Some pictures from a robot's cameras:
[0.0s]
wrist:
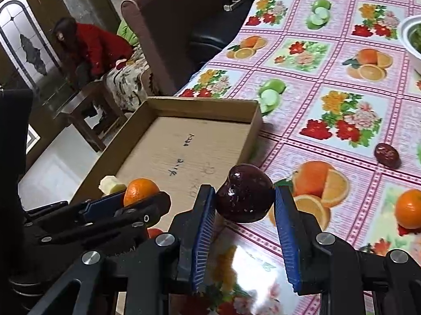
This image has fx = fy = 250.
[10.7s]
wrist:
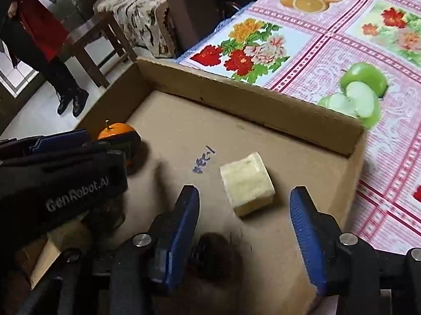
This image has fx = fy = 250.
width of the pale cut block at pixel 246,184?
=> Probably around 0.027 meters.
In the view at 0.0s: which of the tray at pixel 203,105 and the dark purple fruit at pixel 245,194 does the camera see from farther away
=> The tray is farther.
